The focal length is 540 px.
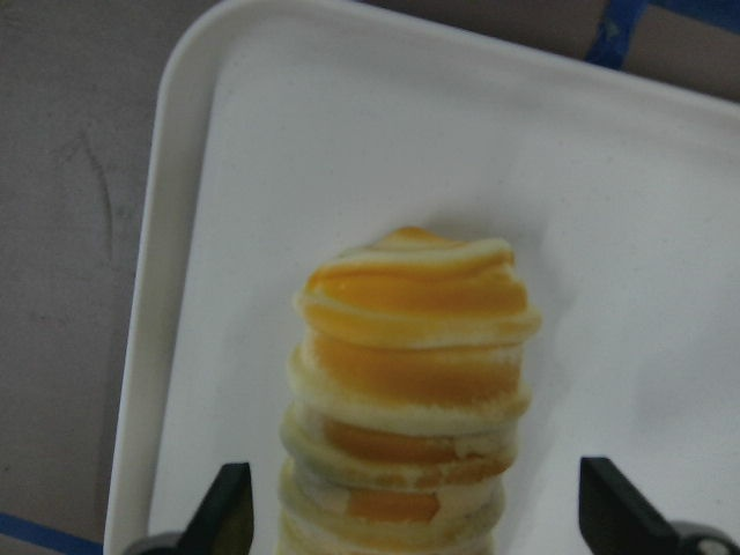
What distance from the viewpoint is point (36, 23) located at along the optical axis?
0.155 m

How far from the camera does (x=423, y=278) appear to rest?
0.427 feet

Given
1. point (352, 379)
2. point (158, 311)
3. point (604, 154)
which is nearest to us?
point (352, 379)

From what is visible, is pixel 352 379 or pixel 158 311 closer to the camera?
pixel 352 379

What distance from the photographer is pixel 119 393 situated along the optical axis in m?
0.188

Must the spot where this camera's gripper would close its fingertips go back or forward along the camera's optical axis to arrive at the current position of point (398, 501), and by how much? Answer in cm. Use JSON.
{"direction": "back", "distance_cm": 2.6}

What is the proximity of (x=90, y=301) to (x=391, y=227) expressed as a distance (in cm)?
10.3

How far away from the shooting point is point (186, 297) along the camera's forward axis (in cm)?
17.4

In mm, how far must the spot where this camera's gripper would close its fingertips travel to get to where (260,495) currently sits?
64

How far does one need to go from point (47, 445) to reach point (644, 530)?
19.5cm

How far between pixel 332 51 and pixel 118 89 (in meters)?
0.065

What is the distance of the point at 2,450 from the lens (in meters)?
0.198

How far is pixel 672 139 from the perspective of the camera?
148 millimetres

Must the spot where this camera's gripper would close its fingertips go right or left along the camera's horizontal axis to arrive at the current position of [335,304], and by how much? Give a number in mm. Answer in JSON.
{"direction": "left", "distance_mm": 21}

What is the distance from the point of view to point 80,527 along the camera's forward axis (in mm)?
206

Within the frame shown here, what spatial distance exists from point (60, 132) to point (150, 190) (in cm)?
3.9

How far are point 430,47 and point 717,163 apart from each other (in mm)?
86

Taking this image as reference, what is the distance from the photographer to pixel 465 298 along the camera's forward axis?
13.1 centimetres

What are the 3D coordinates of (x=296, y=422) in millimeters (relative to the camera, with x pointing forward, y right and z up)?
(143, -20, -39)

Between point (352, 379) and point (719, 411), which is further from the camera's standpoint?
point (719, 411)

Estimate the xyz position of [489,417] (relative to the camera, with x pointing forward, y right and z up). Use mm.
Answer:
(134, 29, -35)

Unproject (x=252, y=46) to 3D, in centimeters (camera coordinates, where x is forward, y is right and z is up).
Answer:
(15.0, -3.3, 6.4)

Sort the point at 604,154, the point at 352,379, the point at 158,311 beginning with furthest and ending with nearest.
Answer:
the point at 158,311, the point at 604,154, the point at 352,379

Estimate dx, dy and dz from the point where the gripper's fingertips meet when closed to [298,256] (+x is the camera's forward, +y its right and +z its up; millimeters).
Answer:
(7, -35, 64)

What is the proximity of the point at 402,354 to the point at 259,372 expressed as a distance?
6.8cm

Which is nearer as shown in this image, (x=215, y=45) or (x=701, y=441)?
(x=215, y=45)

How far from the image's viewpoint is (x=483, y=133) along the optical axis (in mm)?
152
